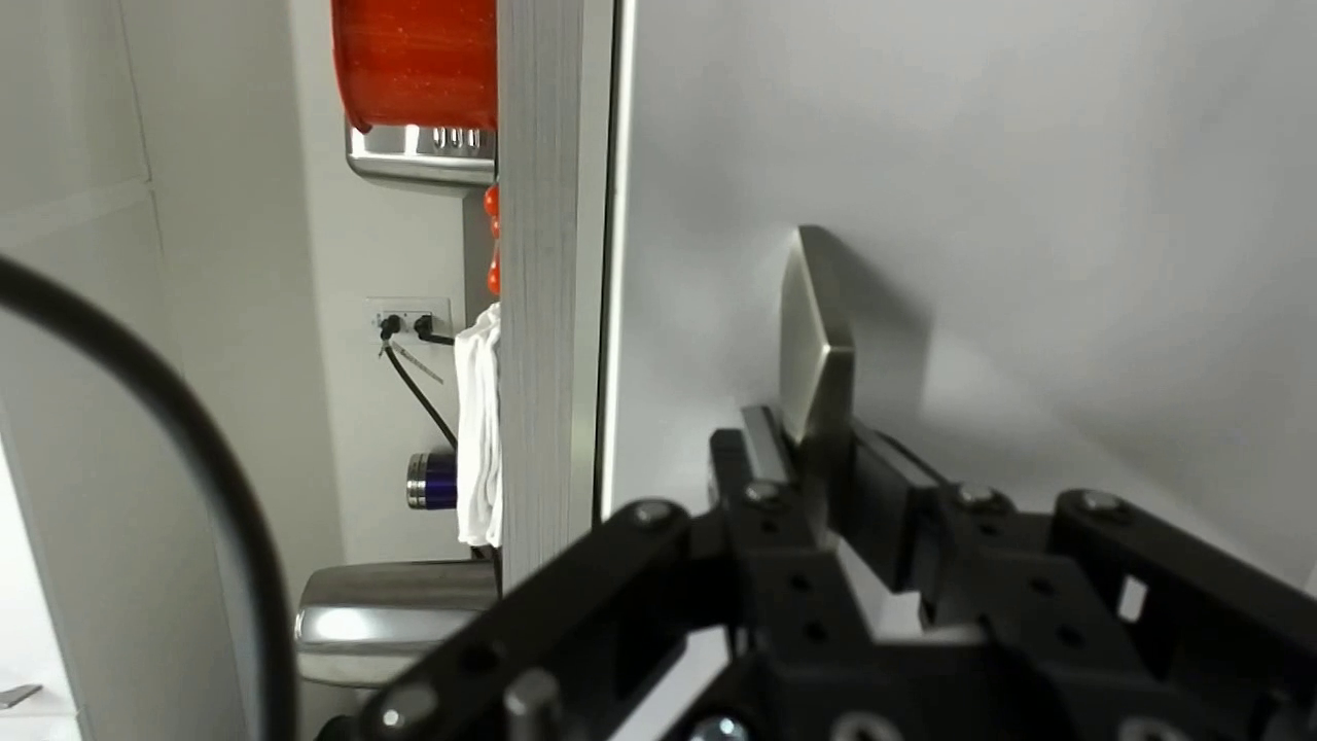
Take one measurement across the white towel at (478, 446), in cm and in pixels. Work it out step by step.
Physical size ≈ 14.5 cm
Opposite edges: (477, 318), (479, 546)
Apparent size = √((479 - 477)² + (546 - 318)²) = 228 px
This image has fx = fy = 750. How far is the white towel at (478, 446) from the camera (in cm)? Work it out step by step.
Depth = focal length · physical size / apparent size = 750 · 14.5 / 228 = 47.7 cm
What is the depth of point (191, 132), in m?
0.87
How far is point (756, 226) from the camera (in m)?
0.17
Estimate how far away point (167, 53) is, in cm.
83.1
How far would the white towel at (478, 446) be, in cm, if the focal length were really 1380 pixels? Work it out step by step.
Depth = focal length · physical size / apparent size = 1380 · 14.5 / 228 = 87.8 cm
